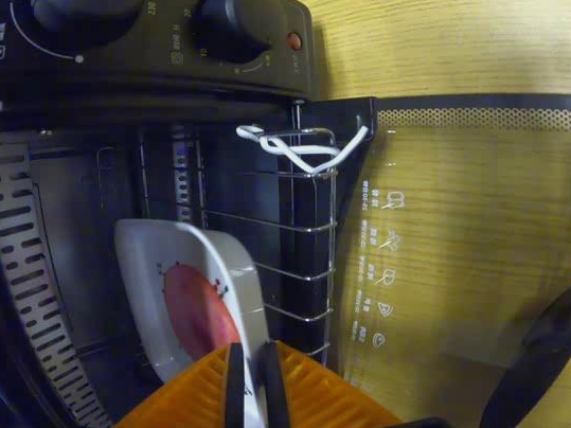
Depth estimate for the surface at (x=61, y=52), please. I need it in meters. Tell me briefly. Relative to the camera, the surface at (x=61, y=52) sits at a depth of 0.075 m.
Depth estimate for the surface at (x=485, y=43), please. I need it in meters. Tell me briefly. Relative to the camera, the surface at (x=485, y=43) sits at a depth of 0.138 m.
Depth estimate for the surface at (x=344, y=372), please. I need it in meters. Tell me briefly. Relative to the camera, the surface at (x=344, y=372) sits at a depth of 0.235 m.
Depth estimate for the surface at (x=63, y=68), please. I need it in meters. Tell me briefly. Relative to the camera, the surface at (x=63, y=68) sits at a depth of 0.077 m.
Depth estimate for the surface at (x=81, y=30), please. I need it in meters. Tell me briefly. Relative to the camera, the surface at (x=81, y=30) sits at a depth of 0.073 m.
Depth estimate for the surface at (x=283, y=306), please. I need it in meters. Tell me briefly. Relative to the camera, the surface at (x=283, y=306) sits at a depth of 0.195 m.
